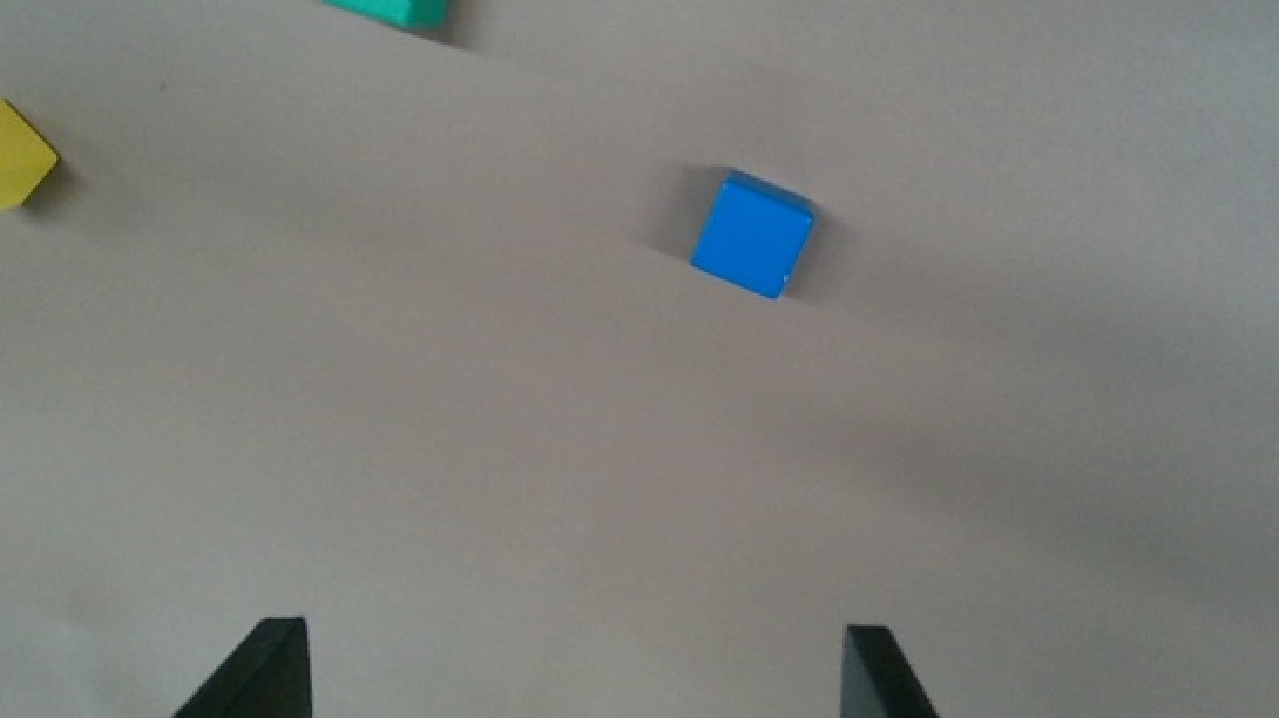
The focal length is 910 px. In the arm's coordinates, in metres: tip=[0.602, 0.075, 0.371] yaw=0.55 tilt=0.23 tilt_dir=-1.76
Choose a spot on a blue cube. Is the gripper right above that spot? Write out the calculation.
Blue cube: pixel (759, 228)
Going straight down, the gripper lands at: (715, 256)
Gap right in the picture ≈ 0.023 m
Gap up in the picture ≈ 0.014 m
Picture right, in the arm's axes = (cos(yaw), sin(yaw)) = (cos(0.55), sin(0.55)) = (0.853, 0.523)
Picture up, in the arm's axes = (-sin(yaw), cos(yaw)) = (-0.523, 0.853)
Move = gap right * picture right + gap up * picture up = 0.023 * (0.853, 0.523) + 0.014 * (-0.523, 0.853) = (0.012, 0.024) m
Target = tip + move = (0.602, 0.075) + (0.012, 0.024) = (0.614, 0.099) m
Length of the move = sqrt(0.012^2 + 0.024^2) = 0.027 m
Lined up (within 0.02 m)? 0.027 >= 0.02, so no
